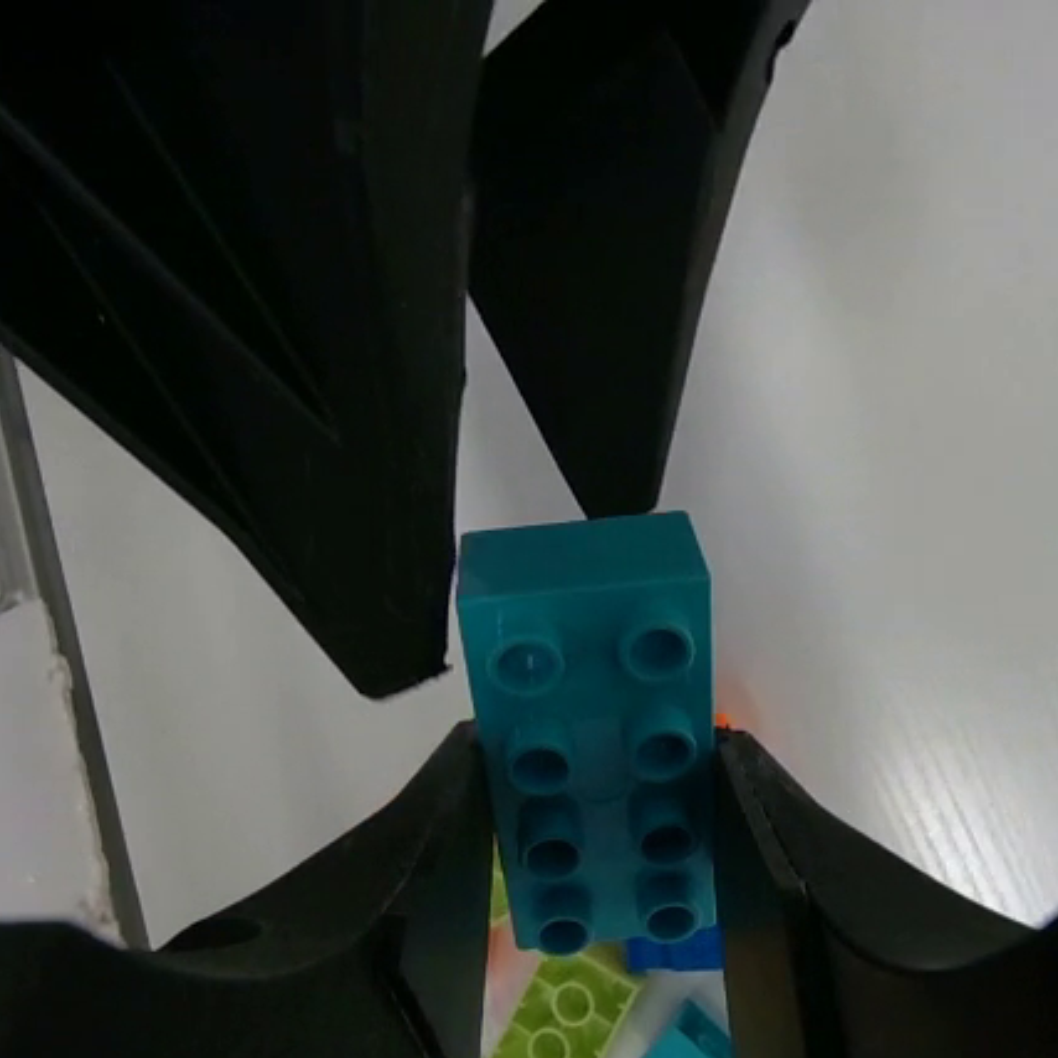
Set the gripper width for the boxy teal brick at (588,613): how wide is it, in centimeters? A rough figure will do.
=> For the boxy teal brick at (588,613), the width is 3 centimeters.
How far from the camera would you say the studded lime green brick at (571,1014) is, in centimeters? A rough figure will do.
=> The studded lime green brick at (571,1014) has a depth from the camera of 30 centimeters.
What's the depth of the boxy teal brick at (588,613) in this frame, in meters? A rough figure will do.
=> Looking through the camera, the boxy teal brick at (588,613) is about 0.12 meters away.
